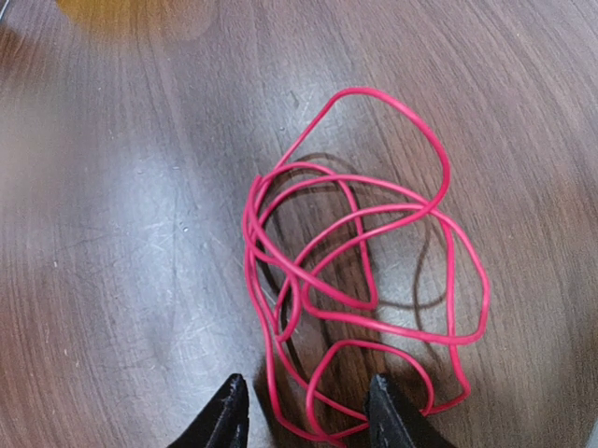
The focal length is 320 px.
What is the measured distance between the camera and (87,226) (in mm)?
121

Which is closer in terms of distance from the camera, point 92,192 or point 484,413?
point 484,413

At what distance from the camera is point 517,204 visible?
0.10m

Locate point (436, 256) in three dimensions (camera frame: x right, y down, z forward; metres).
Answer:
(0.044, 0.011, 0.099)

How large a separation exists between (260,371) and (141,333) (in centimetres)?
5.0

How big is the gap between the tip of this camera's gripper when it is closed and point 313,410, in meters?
0.008

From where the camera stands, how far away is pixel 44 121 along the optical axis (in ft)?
0.46

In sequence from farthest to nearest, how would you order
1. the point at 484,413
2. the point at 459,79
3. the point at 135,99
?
the point at 135,99 → the point at 459,79 → the point at 484,413

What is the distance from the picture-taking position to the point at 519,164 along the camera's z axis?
99mm

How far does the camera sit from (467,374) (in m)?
0.09

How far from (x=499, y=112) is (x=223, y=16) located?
13.4cm

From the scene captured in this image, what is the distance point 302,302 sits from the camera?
0.325ft

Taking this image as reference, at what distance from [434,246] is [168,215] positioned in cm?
9.8

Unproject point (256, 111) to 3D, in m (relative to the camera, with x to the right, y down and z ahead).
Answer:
(-0.018, -0.043, 0.118)

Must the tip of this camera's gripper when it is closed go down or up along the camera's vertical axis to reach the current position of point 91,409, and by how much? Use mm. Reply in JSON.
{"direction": "down", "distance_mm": 32}

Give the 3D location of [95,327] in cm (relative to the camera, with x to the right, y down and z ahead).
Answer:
(-9.0, 4.6, 11.2)

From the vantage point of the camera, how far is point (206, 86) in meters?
0.12

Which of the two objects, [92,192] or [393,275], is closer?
[393,275]

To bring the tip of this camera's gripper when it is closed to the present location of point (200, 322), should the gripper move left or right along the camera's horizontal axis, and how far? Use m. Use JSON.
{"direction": "left", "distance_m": 0.039}

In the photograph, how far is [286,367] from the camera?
98mm

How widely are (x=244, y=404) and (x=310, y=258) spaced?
5.3 cm

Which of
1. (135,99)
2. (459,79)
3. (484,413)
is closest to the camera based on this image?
(484,413)

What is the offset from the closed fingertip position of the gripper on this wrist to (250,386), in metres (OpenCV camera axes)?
(-0.020, 0.003, 0.008)

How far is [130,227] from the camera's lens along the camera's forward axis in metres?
0.12

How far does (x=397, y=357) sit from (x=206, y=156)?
3.97 inches

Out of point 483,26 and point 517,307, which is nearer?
point 517,307

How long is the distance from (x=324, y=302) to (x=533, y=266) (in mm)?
77
